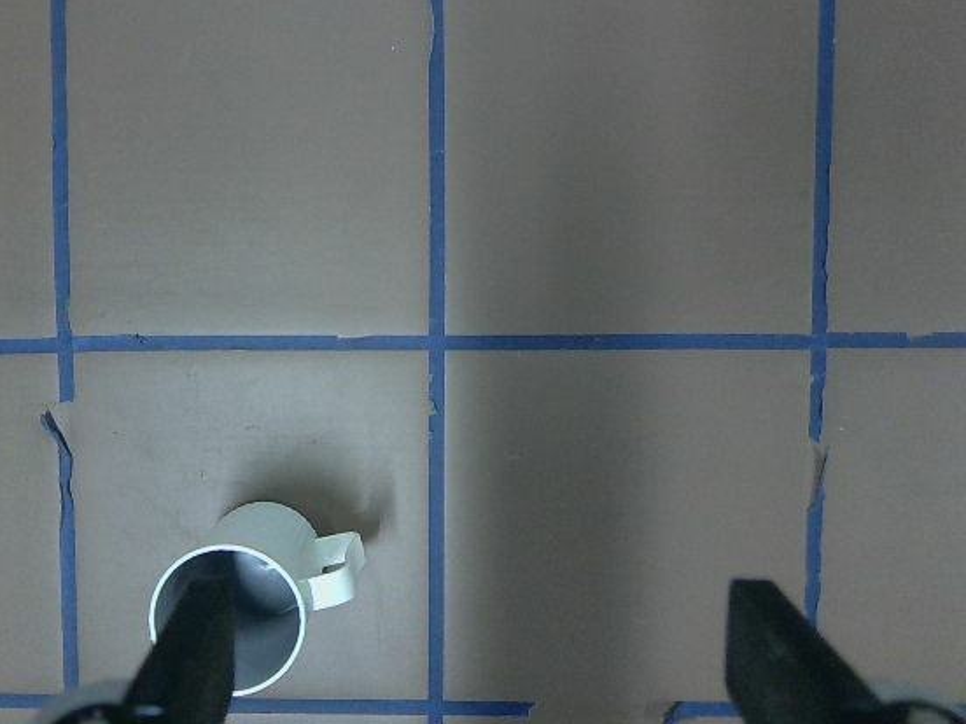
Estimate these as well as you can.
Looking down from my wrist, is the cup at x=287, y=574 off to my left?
yes
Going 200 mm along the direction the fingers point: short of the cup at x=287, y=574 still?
yes
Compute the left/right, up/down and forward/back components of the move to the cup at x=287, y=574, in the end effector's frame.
left: 79 mm, down: 114 mm, forward: 258 mm
